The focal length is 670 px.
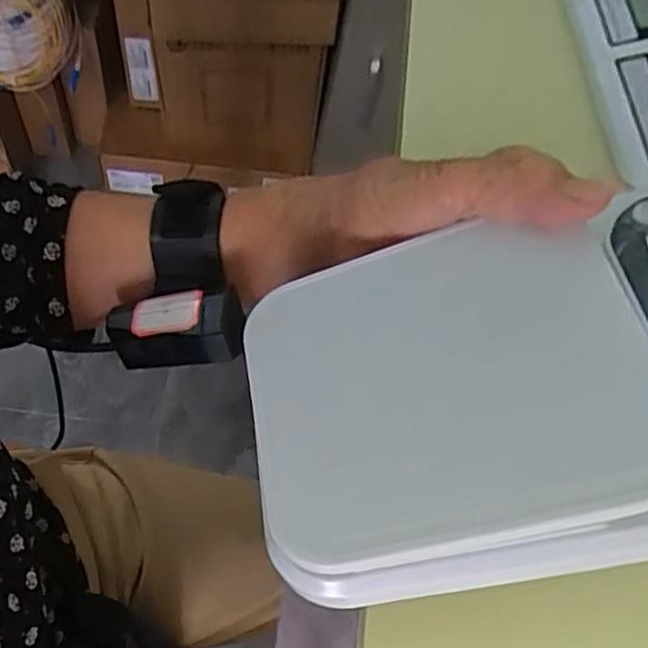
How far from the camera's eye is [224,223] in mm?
346

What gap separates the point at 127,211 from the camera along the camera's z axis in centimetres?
35.4

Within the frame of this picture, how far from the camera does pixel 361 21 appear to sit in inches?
37.22

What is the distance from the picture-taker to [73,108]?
124.5cm

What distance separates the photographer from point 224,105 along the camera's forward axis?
1211 mm

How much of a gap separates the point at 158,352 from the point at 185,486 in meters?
0.249

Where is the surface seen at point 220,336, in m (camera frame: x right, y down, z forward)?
(-0.053, 0.009, 0.319)

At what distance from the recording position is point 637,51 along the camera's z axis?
440 mm

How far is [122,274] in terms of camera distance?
35.1 cm

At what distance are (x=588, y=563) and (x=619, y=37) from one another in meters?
0.311

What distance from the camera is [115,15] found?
1336 millimetres

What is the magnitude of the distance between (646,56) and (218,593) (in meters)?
0.427

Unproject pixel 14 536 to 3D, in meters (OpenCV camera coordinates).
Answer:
(-0.143, 0.097, 0.273)

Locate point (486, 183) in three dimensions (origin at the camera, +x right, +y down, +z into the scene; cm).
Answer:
(5.7, -4.8, 29.9)

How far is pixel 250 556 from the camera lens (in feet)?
1.696

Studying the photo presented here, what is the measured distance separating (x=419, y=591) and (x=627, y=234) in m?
0.158
